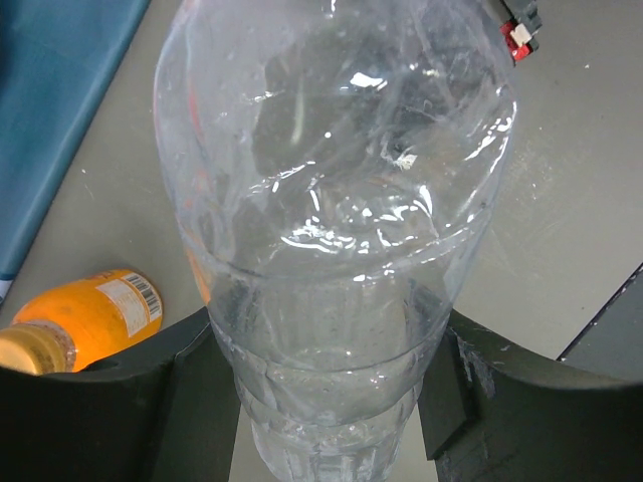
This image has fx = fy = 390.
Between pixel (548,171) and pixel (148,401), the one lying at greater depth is pixel (548,171).
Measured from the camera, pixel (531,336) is 307 mm away.
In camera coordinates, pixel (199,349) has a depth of 90 mm.
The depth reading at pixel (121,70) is 283 mm.
